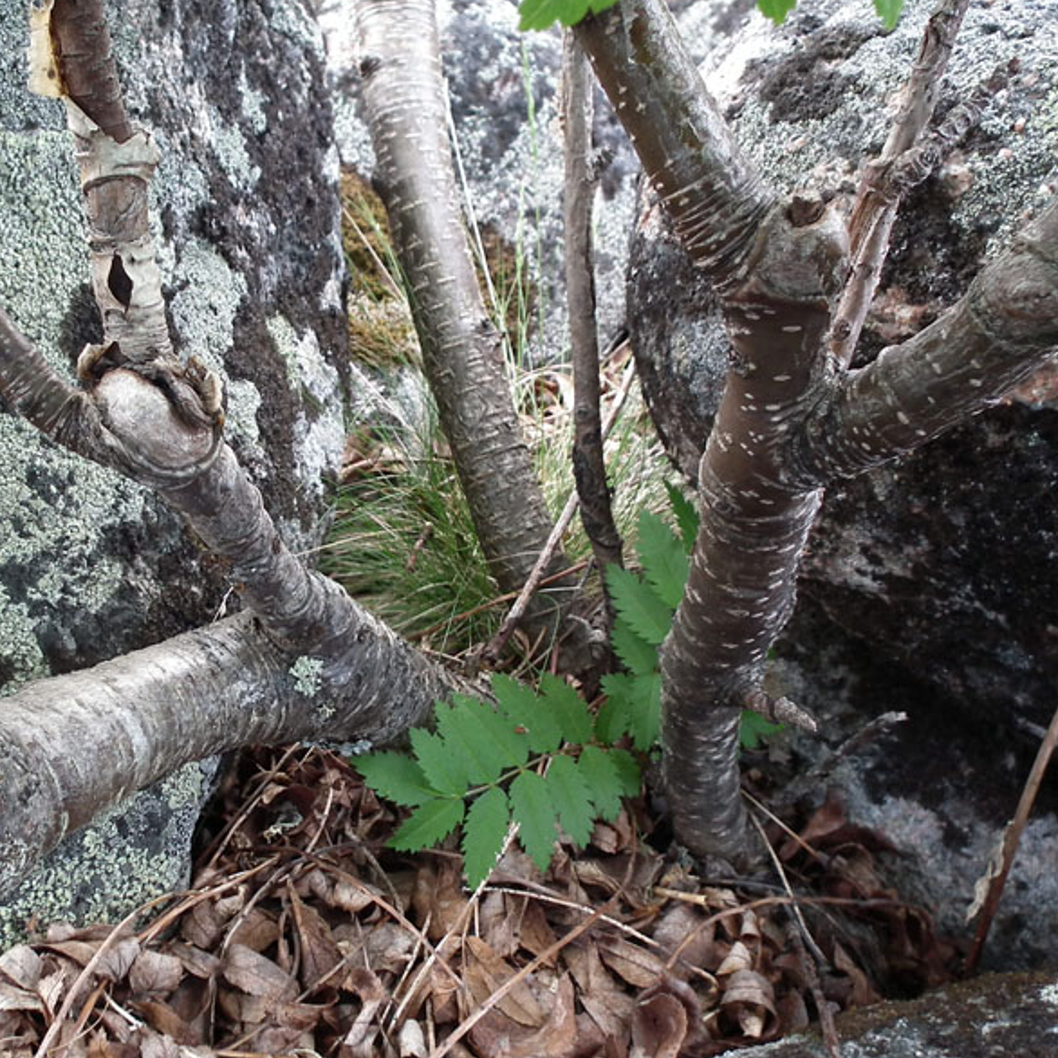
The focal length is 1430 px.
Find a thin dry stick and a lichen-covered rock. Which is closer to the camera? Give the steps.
Thin dry stick: pixel (582, 309), depth ≈ 82.3 cm
Lichen-covered rock: pixel (1019, 468), depth ≈ 68.6 cm
Compare the depths: 68.6 < 82.3
Answer: lichen-covered rock
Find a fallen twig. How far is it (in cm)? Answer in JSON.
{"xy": [1028, 800], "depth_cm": 68.2}
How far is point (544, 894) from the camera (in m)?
0.76
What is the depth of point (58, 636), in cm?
73.0
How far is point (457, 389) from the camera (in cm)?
92.7
